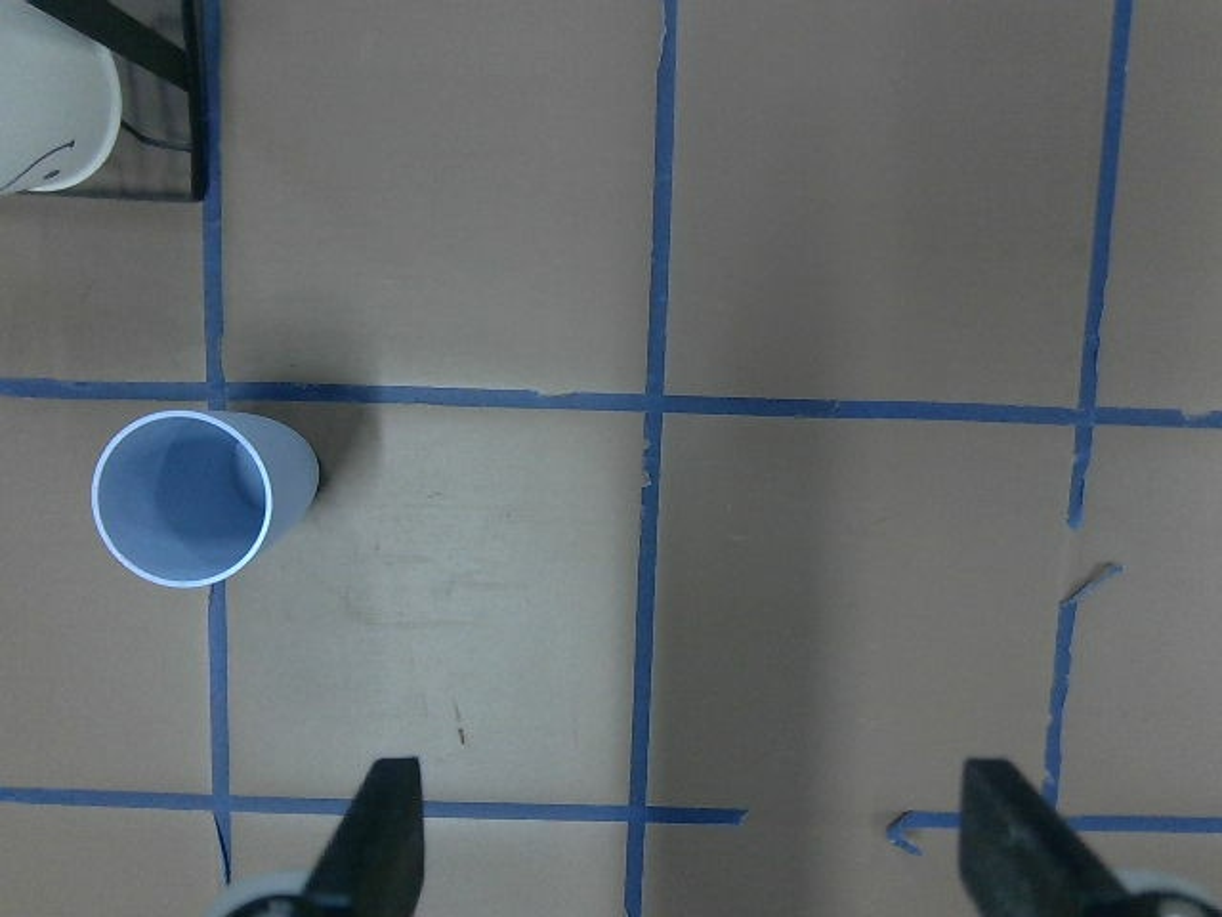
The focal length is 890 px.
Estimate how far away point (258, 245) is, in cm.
47.5
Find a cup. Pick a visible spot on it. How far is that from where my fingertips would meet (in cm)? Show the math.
Where the fingertips would meet: at (684, 779), depth ≈ 16.0 cm
Cup: at (197, 488), depth ≈ 46.4 cm
Ahead = object depth - fingertip depth = 46.4 - 16.0 = 30.4 cm
Right of the fingertips ≈ -23.2 cm
Down from the fingertips ≈ -4.4 cm
Distance = √(ahead² + right² + down²) = √(30.4² + (-23.2)² + (-4.4)²) = 38.5 cm
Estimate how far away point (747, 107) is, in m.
0.470
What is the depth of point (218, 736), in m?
0.504
